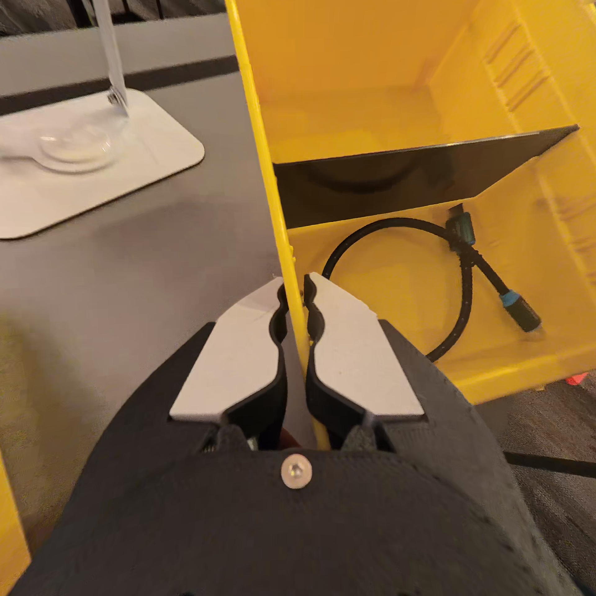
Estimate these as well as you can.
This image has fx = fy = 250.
**Question:** Which is further into the scene, pixel (101, 331) or pixel (64, 209)? Answer in a sentence.
**Answer:** For pixel (101, 331) versus pixel (64, 209), the deeper object is pixel (64, 209).

**Question:** How far back from the lens is pixel (355, 345)? A rough figure will do. Answer in a sentence.
**Answer:** Along the camera's viewing axis, pixel (355, 345) is 8 centimeters out.

**Question:** What distance separates pixel (12, 326) from the camera? A rough figure will do. Answer in a sentence.
**Answer:** The estimated depth of pixel (12, 326) from the camera is 19 centimeters.

**Question:** Estimate, in the real 3D scene, the distance from pixel (460, 37) to pixel (390, 144). A rough figure will do. Answer in a sentence.
**Answer:** The real-world distance between pixel (460, 37) and pixel (390, 144) is approximately 9 centimeters.

**Question:** Would you say pixel (390, 144) or pixel (456, 342) is farther from the camera? Answer in a sentence.
**Answer:** Comparing pixel (456, 342) and pixel (390, 144), the more distant object is pixel (390, 144).

